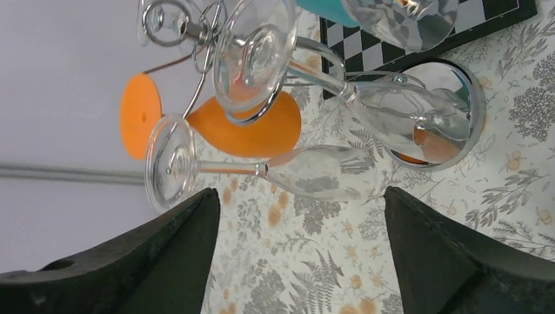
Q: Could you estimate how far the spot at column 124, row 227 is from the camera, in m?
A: 1.062 meters
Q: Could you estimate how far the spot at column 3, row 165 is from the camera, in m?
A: 0.953 meters
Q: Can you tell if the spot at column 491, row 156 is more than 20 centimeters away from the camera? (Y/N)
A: Y
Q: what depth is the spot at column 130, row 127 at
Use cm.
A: 34.8 centimeters
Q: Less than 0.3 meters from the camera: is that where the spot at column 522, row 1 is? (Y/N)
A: N
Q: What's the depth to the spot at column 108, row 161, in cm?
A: 106.1 centimeters
